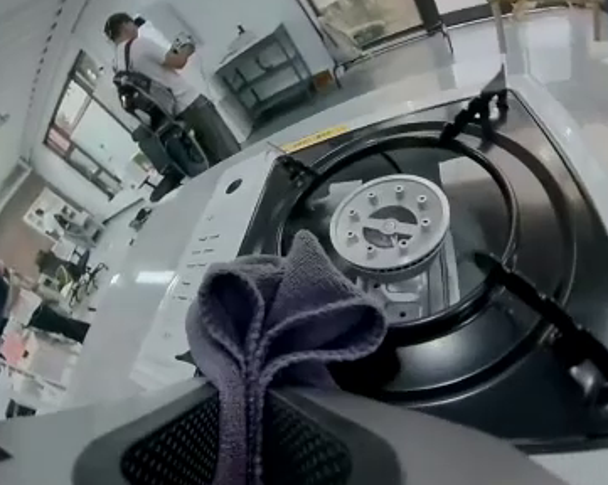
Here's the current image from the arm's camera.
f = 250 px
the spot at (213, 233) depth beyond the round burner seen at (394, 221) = 7.4cm
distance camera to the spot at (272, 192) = 21.7cm
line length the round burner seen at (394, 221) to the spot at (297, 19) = 258.0cm
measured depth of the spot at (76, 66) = 227.7cm
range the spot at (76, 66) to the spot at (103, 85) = 118.3cm
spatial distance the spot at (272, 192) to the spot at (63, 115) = 534.3cm
